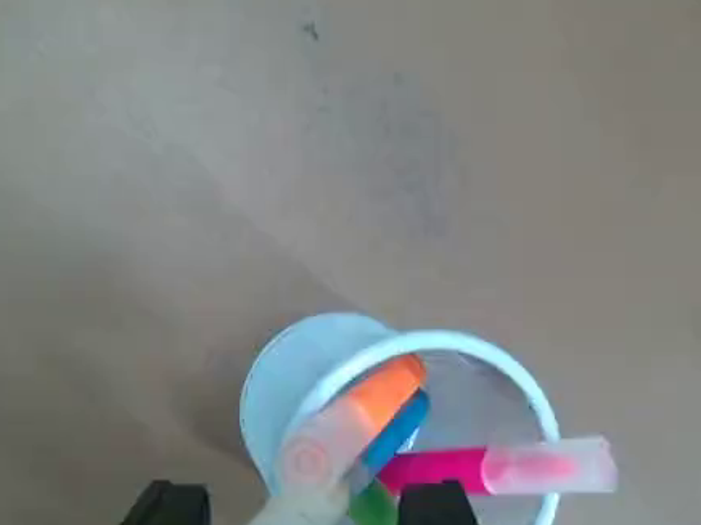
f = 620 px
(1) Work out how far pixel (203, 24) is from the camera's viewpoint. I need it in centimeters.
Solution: 24.1 centimetres
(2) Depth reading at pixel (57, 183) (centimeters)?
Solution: 22.7 centimetres
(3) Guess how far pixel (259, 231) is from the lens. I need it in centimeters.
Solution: 25.0 centimetres
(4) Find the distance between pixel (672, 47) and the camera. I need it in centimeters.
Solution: 31.0 centimetres
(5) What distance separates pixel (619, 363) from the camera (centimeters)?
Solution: 30.7 centimetres
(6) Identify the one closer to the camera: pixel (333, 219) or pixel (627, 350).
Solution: Pixel (333, 219)
